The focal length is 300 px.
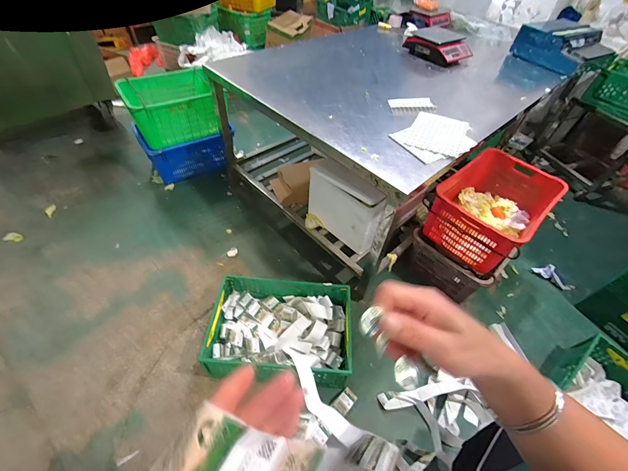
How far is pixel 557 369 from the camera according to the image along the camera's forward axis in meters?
1.307

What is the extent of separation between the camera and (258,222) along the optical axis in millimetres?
1895

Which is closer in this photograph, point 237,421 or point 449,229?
point 237,421

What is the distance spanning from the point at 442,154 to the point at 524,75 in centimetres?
158.4

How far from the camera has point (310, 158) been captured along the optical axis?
207.7 centimetres

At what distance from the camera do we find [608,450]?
27.7cm

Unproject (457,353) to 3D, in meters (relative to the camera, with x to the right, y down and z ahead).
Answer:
(0.106, 0.088, 0.219)

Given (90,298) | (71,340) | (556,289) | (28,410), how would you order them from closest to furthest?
(28,410), (71,340), (90,298), (556,289)

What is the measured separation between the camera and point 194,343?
1.338 m

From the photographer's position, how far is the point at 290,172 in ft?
5.806

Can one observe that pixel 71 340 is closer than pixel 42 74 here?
Yes

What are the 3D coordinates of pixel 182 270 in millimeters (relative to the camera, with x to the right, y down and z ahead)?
(-718, 191, 1611)

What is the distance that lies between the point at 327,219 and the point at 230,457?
1394mm

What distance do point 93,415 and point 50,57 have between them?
2.174 metres

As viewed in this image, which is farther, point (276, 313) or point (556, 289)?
point (556, 289)

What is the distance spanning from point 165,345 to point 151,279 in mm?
395

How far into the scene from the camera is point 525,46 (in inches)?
81.23

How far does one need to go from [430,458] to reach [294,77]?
172.5 centimetres

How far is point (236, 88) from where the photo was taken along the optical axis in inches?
56.76

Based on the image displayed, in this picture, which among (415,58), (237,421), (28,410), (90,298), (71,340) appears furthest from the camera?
(415,58)

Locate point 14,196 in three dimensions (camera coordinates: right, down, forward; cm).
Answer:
(-180.3, -23.4, 178.0)

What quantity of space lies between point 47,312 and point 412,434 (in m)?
1.720

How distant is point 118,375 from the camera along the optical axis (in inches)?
49.18
